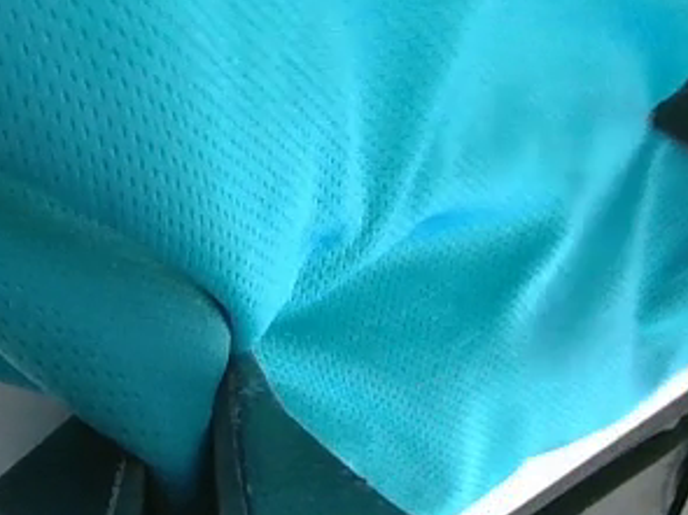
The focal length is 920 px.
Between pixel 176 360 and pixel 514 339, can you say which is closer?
pixel 176 360

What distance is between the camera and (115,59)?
0.103 m

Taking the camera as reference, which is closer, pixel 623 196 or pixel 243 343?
pixel 243 343

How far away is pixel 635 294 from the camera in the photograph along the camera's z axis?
0.257 metres

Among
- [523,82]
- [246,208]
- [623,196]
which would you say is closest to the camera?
[246,208]

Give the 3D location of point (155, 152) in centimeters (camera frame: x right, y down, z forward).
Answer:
(-2.3, -1.3, 11.1)

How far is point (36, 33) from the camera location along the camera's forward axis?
96mm

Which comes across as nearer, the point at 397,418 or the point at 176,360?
the point at 176,360

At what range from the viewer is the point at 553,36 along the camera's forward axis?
0.187 metres

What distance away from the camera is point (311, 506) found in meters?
0.080

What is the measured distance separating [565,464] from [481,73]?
222 mm

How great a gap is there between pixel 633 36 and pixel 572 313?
0.070m

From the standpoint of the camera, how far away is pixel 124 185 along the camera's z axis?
0.109 meters

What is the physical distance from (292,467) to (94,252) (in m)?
0.037

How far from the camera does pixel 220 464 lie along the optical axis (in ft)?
0.300

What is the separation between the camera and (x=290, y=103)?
0.131m

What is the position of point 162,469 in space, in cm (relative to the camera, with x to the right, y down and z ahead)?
(-2.0, 2.3, 9.8)

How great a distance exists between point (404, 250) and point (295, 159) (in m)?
0.055

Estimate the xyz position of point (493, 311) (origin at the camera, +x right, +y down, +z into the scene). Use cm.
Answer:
(3.2, 1.2, 21.0)

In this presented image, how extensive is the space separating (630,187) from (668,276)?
0.135 feet

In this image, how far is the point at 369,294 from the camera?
18.1 centimetres

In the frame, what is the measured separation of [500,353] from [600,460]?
198 mm

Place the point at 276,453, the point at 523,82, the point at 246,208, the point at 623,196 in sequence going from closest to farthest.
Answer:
the point at 276,453, the point at 246,208, the point at 523,82, the point at 623,196
